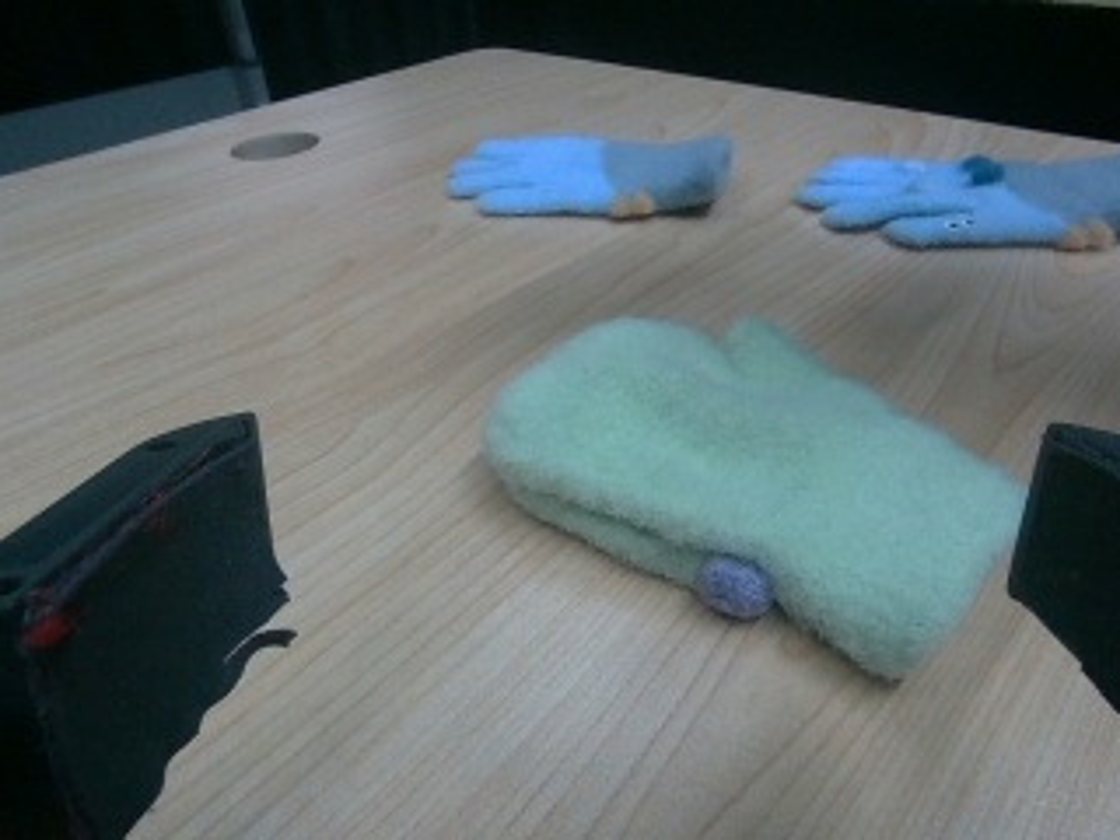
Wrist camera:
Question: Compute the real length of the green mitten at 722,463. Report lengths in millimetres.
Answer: 104 millimetres

